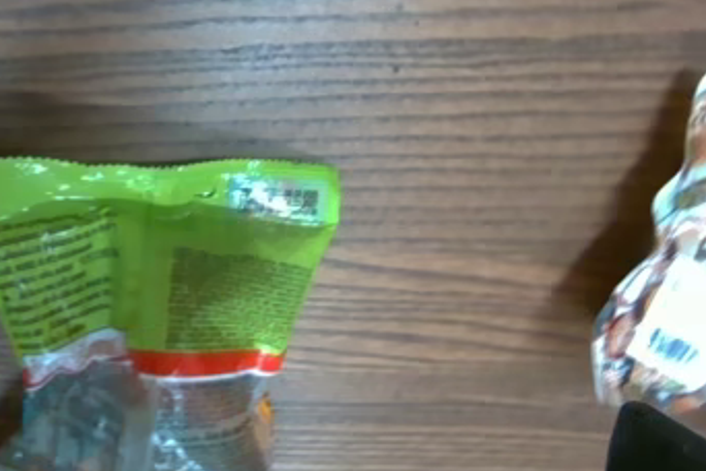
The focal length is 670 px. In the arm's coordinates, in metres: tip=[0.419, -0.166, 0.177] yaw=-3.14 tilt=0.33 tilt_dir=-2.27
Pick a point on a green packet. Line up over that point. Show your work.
Green packet: at (147, 263)
Where the gripper would land: (192, 200)
Offset right in the picture ≈ -0.018 m
Offset up in the picture ≈ -0.020 m
Picture right, in the arm's axes = (cos(yaw), sin(yaw)) = (cos(-3.14), sin(-3.14)) = (-1.000, -0.002)
Picture up, in the arm's axes = (-sin(yaw), cos(yaw)) = (0.002, -1.000)
Move = offset right × picture right + offset up × picture up = -0.018 × (-1.000, -0.002) + (-0.020) × (0.002, -1.000) = (0.018, 0.020) m
New position = tip + move = (0.419, -0.166) + (0.018, 0.020) = (0.437, -0.146) m
Distance to move = √(0.018² + 0.020²) = 0.027 m
Lined up before the move (within 0.02 m)? 0.027 ≥ 0.02, so no
